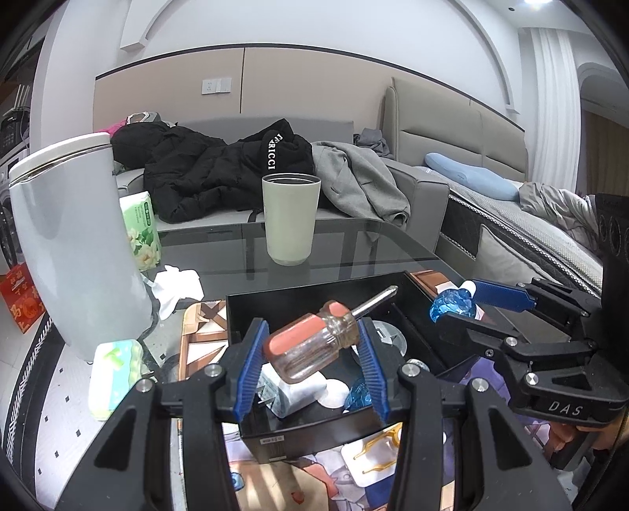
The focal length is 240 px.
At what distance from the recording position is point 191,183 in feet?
2.28

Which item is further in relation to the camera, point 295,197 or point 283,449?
point 295,197

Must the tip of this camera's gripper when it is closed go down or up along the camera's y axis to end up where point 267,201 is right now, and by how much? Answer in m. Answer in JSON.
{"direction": "up", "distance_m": 0.118}

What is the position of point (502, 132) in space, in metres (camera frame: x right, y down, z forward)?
(1.676, -1.141, 1.407)

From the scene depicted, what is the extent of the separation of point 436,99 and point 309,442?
182.1cm

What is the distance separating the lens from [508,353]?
86mm

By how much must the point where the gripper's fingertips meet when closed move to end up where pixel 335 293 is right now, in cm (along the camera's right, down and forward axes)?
(2.1, -0.5, 8.6)

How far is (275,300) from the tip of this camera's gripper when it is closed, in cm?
7.7

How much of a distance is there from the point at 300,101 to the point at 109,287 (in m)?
1.39

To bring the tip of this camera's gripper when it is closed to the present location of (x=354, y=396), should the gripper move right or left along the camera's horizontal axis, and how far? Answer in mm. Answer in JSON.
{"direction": "right", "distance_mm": 34}

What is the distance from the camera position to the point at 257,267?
0.37 meters

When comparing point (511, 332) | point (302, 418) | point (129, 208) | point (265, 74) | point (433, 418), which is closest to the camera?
point (433, 418)

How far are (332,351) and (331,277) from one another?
0.25 meters

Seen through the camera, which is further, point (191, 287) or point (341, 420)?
point (191, 287)

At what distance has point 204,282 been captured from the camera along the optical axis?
1.054 ft

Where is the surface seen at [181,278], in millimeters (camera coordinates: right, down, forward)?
(-177, 23, 292)

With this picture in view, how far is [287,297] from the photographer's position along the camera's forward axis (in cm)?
20.3

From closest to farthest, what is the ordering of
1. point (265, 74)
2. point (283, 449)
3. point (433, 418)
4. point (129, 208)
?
point (433, 418) → point (283, 449) → point (129, 208) → point (265, 74)

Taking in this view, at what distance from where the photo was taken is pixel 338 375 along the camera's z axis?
20.3cm

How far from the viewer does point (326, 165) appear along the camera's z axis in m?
0.79

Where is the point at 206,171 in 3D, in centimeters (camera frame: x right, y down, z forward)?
(-36.3, -30.7, 73.1)

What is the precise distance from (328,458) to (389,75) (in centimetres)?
176.0

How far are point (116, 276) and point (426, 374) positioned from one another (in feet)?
0.90

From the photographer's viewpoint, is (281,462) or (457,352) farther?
(457,352)

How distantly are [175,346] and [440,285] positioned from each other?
1.234 feet

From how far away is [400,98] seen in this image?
3.821 feet

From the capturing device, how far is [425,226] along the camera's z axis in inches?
35.32
